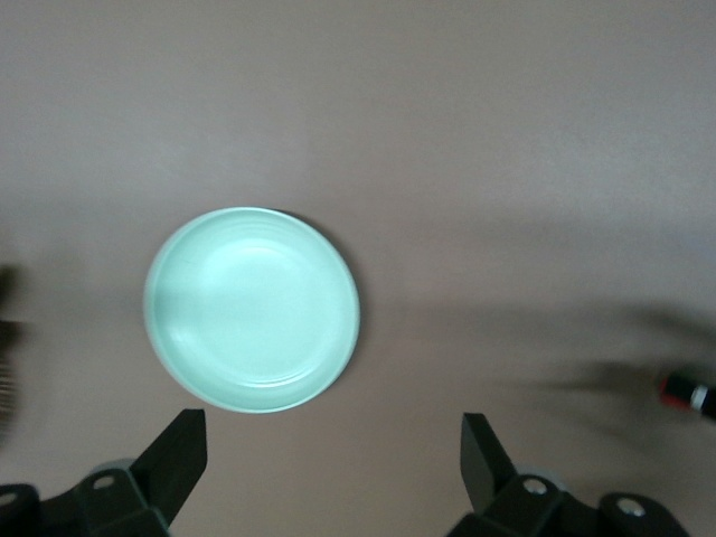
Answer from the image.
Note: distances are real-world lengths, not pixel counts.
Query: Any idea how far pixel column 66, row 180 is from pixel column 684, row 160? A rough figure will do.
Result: 578mm
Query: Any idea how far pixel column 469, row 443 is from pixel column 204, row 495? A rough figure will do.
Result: 435mm
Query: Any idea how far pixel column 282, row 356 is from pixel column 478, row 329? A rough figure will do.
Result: 195mm
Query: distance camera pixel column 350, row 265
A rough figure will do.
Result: 419mm
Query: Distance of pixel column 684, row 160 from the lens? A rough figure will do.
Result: 391mm
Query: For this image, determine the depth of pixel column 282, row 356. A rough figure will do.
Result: 430mm
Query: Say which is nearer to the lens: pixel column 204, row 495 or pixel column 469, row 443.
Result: pixel column 469, row 443
